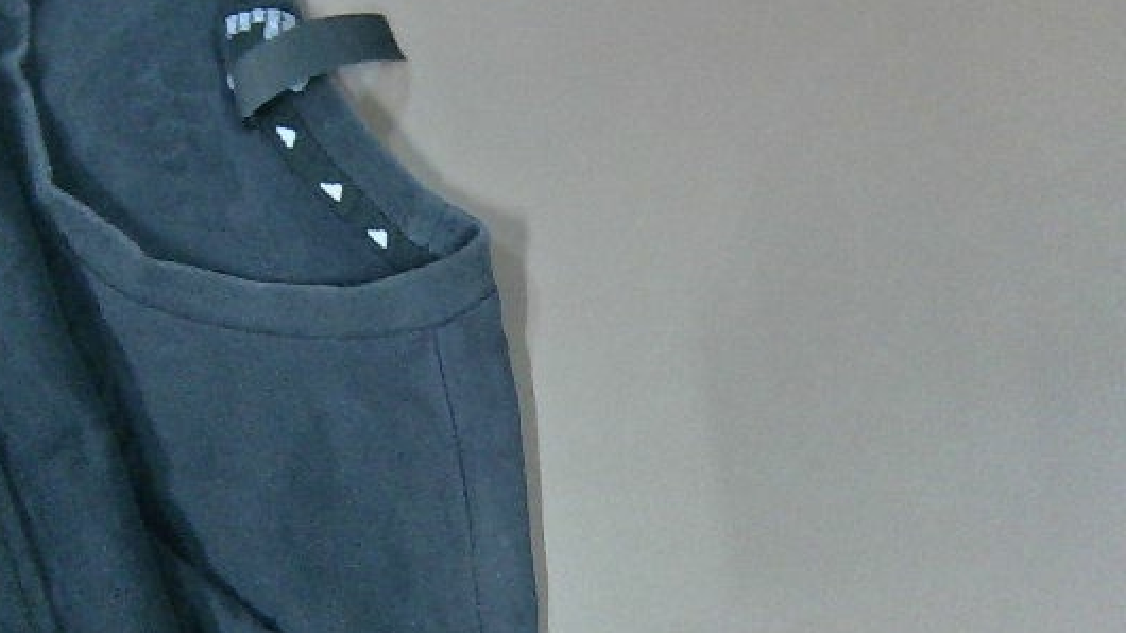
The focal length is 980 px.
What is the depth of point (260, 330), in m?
0.275
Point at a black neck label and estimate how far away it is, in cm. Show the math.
Position in the image: (309, 47)
Edges: (232, 85), (389, 25)
Apparent span = √((389 − 232)² + (85 − 25)²) = 168 px
True span ≈ 5.1 cm
Distance = focal length × true span / apparent span = 980 × 5.1 / 168 = 29.8 cm
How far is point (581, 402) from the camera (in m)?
0.279
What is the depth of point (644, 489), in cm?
27.1
